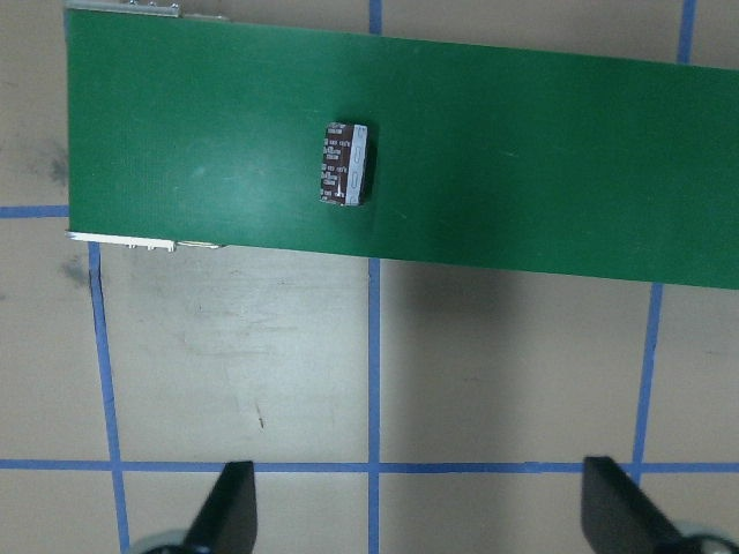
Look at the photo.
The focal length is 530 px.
Query: Estimate how far from the lens the spot at pixel (x=17, y=263) is. Use mm.
Result: 462 millimetres
Query: The spot at pixel (x=595, y=77) is how far from the camera? Use mm.
Result: 358 millimetres
Query: how far away is the spot at pixel (x=486, y=532) from the camera in this shot
Use mm.
Result: 504 millimetres
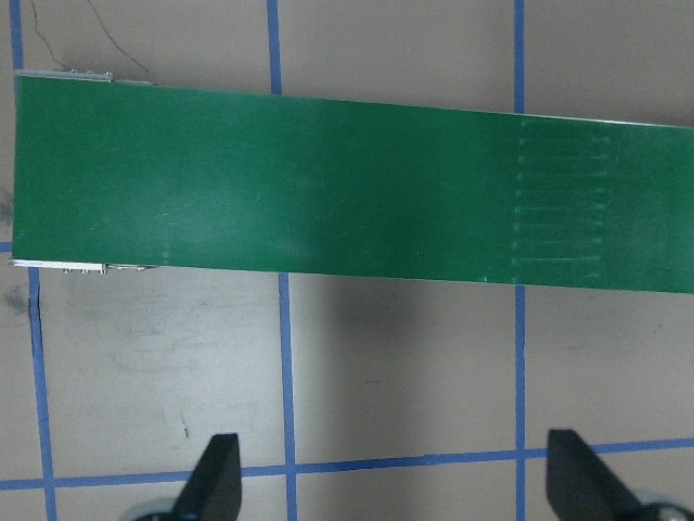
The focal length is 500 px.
Query: Estimate how far from the lens the spot at pixel (x=13, y=73) is. Use mm.
Result: 473 millimetres
Query: The spot at pixel (x=431, y=126) is how far from the camera? Use mm.
Result: 432 millimetres
Query: how far away is the spot at pixel (x=115, y=241) from the camera in this shot
Use mm.
Result: 416 millimetres
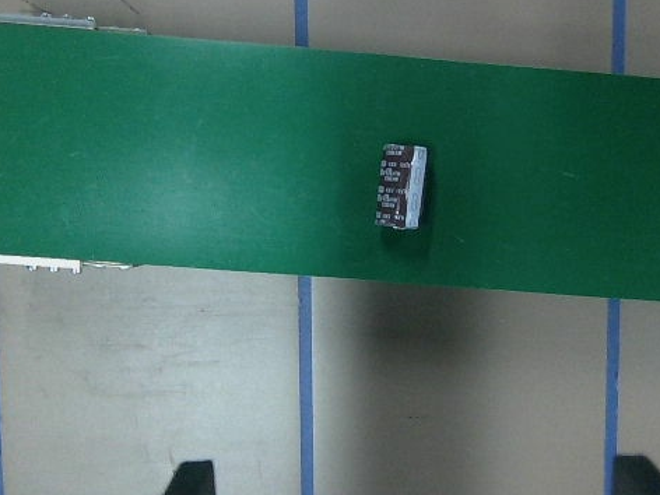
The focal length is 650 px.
Query: Estimate how far from the lens the spot at pixel (x=372, y=167) is. Use mm.
Result: 424 millimetres
Query: The spot at pixel (x=490, y=42) is how far from the camera? Use mm.
Result: 486 millimetres
Query: how far away is the spot at pixel (x=358, y=213) from the camera in this shot
Use mm.
Result: 425 millimetres
